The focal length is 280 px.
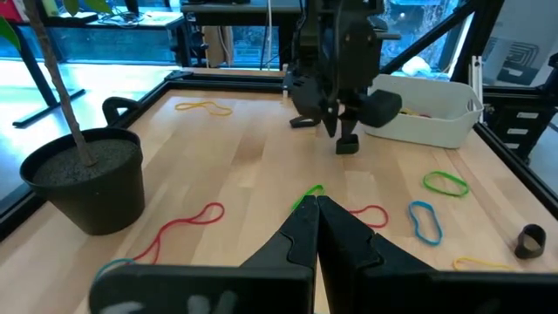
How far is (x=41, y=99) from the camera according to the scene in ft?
8.963

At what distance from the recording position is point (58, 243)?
340 millimetres

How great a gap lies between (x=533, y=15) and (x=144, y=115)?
6.667ft

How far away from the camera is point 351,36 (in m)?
0.305

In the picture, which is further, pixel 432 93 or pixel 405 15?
pixel 405 15

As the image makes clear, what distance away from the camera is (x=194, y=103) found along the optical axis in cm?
67.6

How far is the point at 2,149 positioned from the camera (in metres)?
2.037

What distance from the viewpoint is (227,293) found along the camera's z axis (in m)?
0.035

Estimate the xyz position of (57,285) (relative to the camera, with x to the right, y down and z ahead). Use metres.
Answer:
(-0.238, 0.133, 0.297)

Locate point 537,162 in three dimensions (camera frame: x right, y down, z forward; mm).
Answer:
(1724, 18, 1881)

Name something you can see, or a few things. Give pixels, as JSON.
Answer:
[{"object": "green band", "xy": [318, 187]}, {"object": "red band", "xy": [187, 221]}]

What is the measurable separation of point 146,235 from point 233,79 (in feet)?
1.701

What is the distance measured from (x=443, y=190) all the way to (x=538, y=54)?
1.765 m

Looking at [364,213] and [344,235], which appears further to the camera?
[364,213]

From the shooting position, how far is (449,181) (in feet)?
1.453

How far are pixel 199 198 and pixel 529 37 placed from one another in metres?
2.039

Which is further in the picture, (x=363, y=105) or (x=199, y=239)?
(x=363, y=105)

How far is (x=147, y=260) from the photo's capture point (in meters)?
0.324
